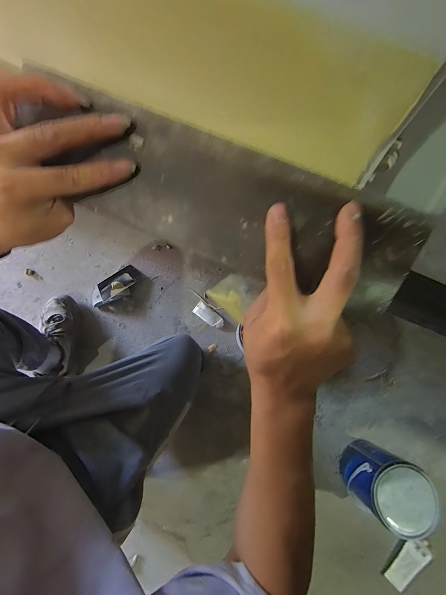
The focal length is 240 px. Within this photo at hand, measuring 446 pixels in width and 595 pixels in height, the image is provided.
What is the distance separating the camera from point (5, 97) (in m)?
0.167

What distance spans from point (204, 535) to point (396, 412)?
62.9 centimetres

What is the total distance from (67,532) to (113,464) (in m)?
0.168

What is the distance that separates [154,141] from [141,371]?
466mm

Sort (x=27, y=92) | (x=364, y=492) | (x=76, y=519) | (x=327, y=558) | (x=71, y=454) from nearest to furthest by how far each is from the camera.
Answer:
(x=27, y=92)
(x=76, y=519)
(x=71, y=454)
(x=364, y=492)
(x=327, y=558)

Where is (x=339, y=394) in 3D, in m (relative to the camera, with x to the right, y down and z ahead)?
(0.348, 0.288, 0.723)

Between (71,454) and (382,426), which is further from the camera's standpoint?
(382,426)

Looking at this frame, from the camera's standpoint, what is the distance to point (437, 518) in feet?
1.600

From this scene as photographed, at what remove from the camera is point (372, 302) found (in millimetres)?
191

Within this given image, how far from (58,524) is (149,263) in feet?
2.182

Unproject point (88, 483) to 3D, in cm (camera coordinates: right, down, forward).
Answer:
(-21.4, 29.5, 38.6)

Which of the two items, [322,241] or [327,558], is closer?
[322,241]

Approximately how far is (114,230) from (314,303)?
2.720 ft

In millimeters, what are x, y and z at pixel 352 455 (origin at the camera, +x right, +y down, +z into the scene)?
(335, 409, 627)

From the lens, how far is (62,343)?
2.137 feet

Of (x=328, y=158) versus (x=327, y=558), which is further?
(x=327, y=558)

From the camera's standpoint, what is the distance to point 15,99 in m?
0.170

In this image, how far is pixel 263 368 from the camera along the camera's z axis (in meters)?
0.198

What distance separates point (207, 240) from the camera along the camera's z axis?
0.657ft

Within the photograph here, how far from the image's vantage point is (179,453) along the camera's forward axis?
27.64 inches

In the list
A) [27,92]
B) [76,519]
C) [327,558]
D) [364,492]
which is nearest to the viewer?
[27,92]

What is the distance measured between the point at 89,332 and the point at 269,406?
0.706 m

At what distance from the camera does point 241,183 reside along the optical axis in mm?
187
